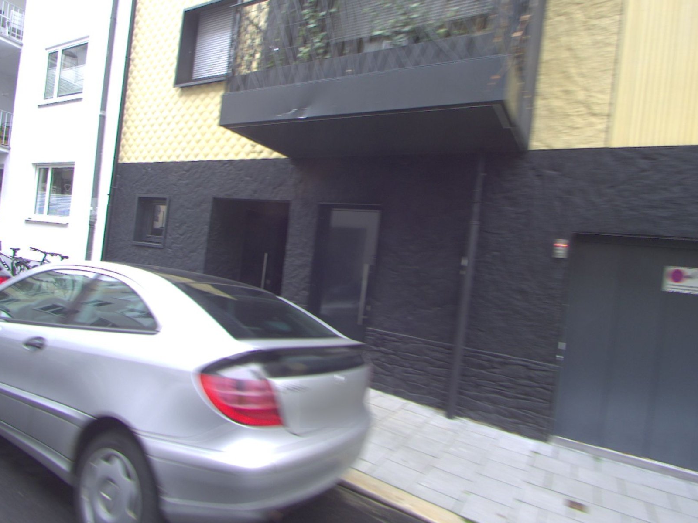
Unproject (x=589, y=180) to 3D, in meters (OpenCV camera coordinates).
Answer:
(2.49, -0.81, 4.61)

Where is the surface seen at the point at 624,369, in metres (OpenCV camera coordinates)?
(2.89, 1.10, 4.65)

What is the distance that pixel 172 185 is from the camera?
7.73 m

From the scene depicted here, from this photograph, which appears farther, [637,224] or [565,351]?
[565,351]

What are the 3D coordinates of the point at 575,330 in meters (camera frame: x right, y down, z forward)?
(2.48, 0.73, 4.84)

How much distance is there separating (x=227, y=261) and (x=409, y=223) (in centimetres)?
364

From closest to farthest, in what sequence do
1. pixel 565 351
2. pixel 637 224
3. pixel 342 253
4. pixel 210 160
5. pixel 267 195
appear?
pixel 637 224 → pixel 565 351 → pixel 342 253 → pixel 267 195 → pixel 210 160

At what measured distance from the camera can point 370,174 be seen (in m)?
5.83

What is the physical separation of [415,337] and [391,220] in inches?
58.4

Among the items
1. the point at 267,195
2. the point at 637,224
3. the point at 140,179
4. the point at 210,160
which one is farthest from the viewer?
the point at 140,179

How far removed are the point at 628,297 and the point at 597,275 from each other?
14.4 inches

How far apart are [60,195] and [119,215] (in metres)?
2.70

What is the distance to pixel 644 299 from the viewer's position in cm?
462

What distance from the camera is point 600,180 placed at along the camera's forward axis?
4557 millimetres

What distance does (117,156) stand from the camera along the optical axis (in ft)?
27.5

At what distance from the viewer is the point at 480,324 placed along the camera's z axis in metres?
4.99

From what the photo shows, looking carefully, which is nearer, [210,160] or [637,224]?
[637,224]

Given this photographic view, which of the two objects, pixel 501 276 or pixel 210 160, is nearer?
pixel 501 276

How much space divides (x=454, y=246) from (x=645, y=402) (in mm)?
2487

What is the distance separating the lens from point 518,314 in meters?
4.75

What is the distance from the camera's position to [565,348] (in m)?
4.83

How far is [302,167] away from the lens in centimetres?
637

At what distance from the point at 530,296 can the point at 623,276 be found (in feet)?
3.20
